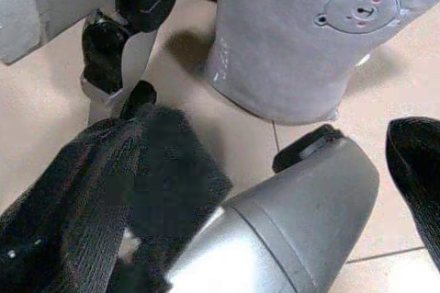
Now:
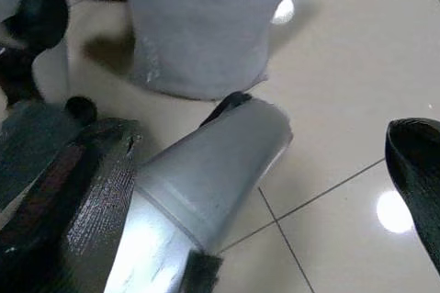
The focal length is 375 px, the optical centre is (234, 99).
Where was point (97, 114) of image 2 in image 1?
[156, 102]
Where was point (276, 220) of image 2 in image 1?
hidden
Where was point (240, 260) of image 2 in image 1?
out of view
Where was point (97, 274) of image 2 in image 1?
on the gripper
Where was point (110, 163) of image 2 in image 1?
on the gripper
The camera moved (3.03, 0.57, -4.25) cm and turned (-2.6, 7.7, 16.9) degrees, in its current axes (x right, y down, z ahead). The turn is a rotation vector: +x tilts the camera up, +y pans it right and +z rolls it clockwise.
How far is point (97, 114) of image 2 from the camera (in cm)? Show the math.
Match in image 1: (156, 102)
Lens distortion: small
Without the rotation = (156, 102) rotated by (2.6, -7.7, -16.9) degrees = (104, 116)
Shift in x = 104 − 97 = 7 px, too small to triangulate
Depth by eye ≈ 71.1 cm
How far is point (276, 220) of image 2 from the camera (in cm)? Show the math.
Match in image 1: hidden, so can't triangulate
Depth by eye ≈ 68.7 cm
